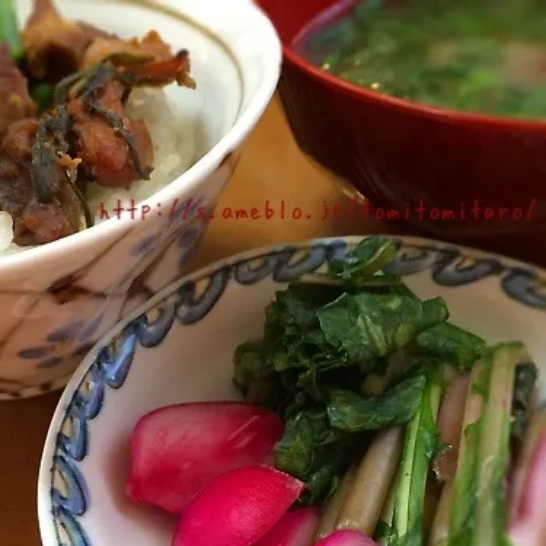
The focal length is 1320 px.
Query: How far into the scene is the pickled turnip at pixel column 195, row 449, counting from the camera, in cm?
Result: The pickled turnip at pixel column 195, row 449 sits about 21.4 centimeters away.
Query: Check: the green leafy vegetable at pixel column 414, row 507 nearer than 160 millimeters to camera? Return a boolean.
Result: False
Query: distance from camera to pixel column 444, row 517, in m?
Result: Around 0.202 meters.
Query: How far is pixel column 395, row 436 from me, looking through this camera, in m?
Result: It's 0.213 meters away.
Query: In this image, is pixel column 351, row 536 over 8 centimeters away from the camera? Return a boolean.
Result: True
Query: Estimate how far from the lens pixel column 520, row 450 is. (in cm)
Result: Pixel column 520, row 450 sits about 21.1 centimeters away.
